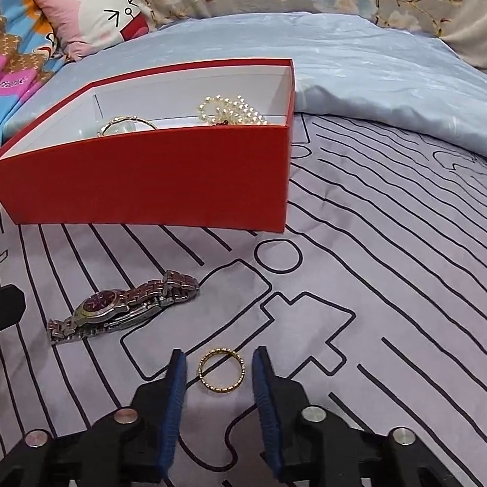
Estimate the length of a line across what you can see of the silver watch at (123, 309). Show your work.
True size ~ 2.0 cm
Edge pixels: (118, 289), (129, 327)
Size in the image = sqrt((129 - 118)**2 + (327 - 289)**2) = 40 px
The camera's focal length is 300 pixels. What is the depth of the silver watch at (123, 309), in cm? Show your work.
Depth = focal length * true size / size in the image = 300 * 2.0 / 40 = 15.0 cm
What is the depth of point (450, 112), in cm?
22.1
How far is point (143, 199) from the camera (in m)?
0.169
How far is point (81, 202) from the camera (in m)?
0.180
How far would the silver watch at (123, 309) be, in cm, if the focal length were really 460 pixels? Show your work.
Depth = focal length * true size / size in the image = 460 * 2.0 / 40 = 23.0 cm
